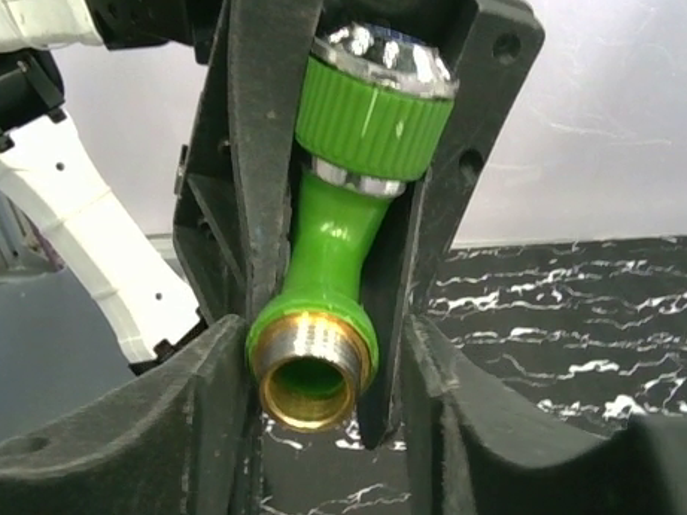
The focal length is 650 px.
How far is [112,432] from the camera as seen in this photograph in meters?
0.080

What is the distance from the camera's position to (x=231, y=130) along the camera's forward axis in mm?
161

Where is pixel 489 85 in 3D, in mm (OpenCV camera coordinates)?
(40, -47, 175)

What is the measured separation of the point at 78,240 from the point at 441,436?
44.3 centimetres

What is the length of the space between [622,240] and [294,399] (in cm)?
78.3

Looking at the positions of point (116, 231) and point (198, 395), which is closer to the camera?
point (198, 395)

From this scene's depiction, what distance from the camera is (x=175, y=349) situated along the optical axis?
506 millimetres

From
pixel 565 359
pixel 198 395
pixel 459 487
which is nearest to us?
pixel 459 487

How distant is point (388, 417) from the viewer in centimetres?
17.3

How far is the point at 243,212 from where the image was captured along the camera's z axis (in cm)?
16.2

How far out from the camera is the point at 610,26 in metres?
0.694

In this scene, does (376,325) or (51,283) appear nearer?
(376,325)

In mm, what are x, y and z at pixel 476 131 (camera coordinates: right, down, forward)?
(37, -35, 178)

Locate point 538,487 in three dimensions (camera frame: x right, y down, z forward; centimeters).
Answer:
(1.4, 1.6, 4.5)

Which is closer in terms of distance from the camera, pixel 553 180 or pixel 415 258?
pixel 415 258

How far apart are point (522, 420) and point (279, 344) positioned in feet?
0.181

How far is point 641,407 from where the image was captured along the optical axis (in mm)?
628

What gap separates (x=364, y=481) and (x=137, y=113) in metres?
0.469

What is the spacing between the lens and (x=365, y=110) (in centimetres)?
14.9

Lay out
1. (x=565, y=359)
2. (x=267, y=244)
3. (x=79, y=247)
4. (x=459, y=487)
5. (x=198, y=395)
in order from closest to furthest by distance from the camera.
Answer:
(x=459, y=487) < (x=198, y=395) < (x=267, y=244) < (x=79, y=247) < (x=565, y=359)

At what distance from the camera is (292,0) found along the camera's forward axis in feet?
0.502

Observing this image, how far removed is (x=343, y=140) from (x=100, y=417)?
0.291ft
